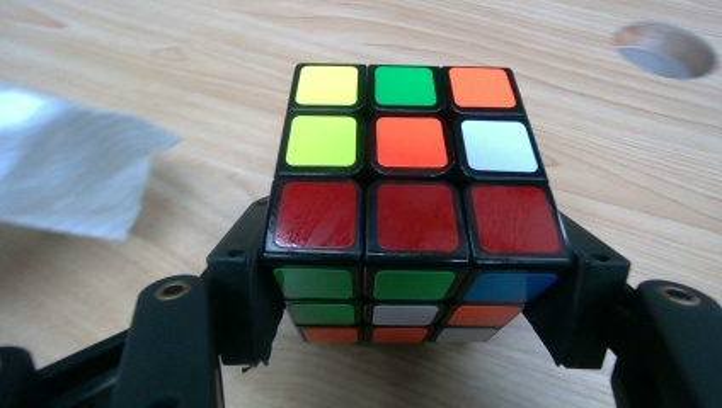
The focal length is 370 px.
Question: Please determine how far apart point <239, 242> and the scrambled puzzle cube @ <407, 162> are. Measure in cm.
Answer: 3.8cm.

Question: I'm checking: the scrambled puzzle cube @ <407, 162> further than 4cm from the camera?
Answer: Yes.

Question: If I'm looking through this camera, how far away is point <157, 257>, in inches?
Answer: 5.2in.

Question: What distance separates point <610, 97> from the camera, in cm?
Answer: 17.5cm.

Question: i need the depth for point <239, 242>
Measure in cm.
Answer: 7.2cm.

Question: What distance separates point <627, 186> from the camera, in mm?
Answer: 148mm.

